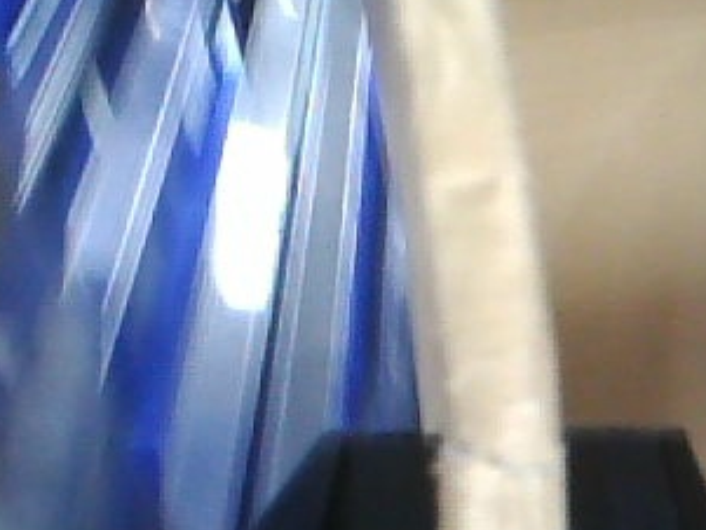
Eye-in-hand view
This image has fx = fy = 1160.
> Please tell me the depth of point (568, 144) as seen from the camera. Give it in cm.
32 centimetres
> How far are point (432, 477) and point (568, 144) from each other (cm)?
23 centimetres
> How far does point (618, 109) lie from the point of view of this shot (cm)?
32 centimetres
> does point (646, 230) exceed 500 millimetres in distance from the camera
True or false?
false
